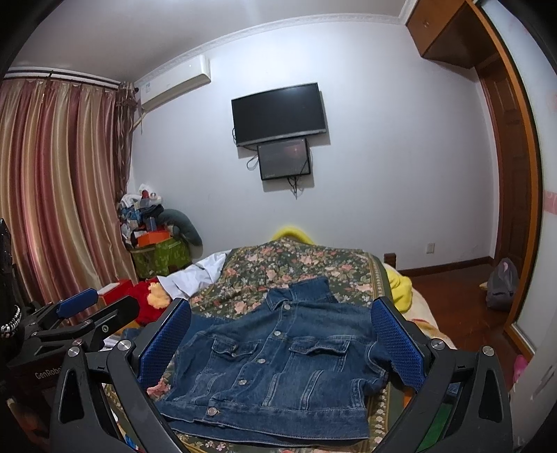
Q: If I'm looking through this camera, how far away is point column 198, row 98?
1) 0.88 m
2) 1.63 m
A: 2) 1.63 m
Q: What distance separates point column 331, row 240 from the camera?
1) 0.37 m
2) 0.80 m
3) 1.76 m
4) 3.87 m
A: 3) 1.76 m
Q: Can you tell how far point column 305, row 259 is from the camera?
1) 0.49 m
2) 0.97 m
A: 2) 0.97 m
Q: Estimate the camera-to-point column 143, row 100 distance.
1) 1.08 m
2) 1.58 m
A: 2) 1.58 m
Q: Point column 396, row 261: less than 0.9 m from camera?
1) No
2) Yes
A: 1) No
